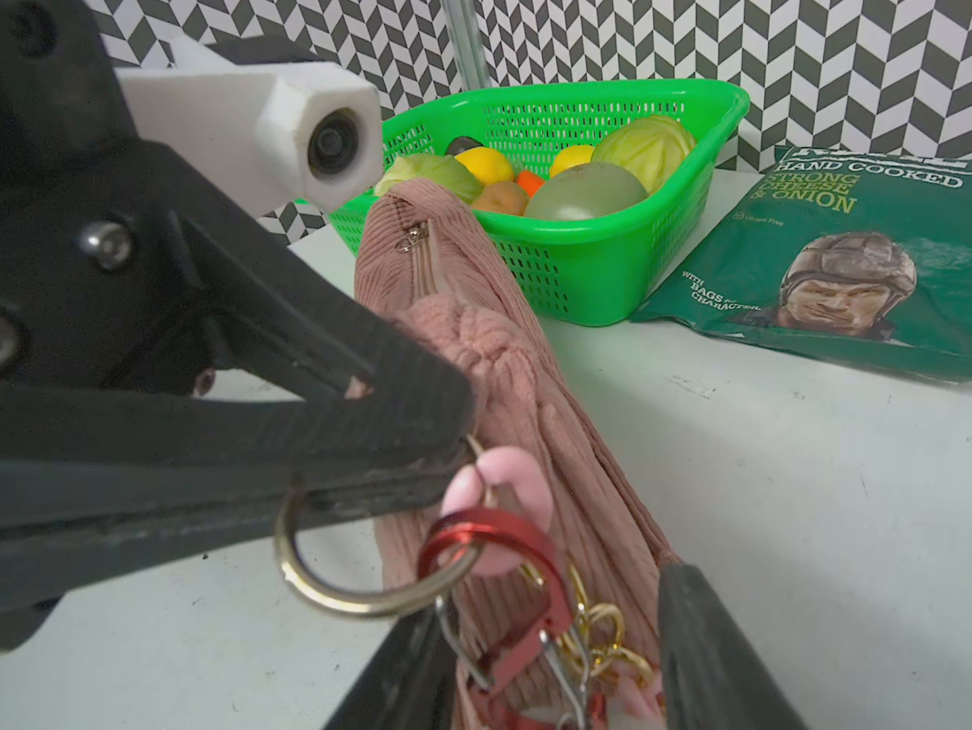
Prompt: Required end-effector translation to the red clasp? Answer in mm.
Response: Left 12 mm, up 24 mm and back 6 mm.

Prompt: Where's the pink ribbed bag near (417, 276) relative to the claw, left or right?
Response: Left.

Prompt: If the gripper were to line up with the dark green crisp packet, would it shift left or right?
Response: Right.

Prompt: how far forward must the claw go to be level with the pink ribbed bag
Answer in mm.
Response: Around 105 mm.

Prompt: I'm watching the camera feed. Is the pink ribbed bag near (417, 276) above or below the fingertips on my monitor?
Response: Above.

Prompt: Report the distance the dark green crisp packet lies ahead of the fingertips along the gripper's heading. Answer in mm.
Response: Around 219 mm.

